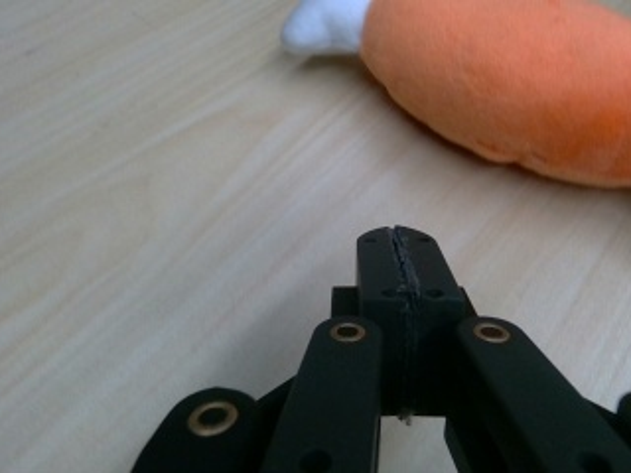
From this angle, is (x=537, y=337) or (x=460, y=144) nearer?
(x=537, y=337)

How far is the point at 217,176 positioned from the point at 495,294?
0.369 feet

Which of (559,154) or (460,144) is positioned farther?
(460,144)

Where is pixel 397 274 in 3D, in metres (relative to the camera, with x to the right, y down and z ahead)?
(0.017, 0.008, 0.086)

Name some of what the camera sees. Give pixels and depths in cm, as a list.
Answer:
- toy (539, 93): 13.4 cm

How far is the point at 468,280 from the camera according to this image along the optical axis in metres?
0.15

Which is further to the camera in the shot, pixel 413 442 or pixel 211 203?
pixel 211 203

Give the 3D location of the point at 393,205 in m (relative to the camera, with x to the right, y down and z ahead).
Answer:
(0.030, -0.012, 0.162)

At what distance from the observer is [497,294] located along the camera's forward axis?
5.71 inches

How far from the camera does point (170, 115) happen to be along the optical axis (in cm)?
18.4

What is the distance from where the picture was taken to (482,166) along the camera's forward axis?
0.556 feet

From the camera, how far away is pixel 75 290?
0.15 meters

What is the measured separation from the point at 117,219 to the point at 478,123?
0.14 meters

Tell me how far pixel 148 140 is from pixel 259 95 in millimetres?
49

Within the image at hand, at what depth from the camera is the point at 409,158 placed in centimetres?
17.2

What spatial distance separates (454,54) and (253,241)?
3.78 inches

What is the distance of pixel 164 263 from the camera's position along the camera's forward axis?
0.15 metres

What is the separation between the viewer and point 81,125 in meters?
0.18
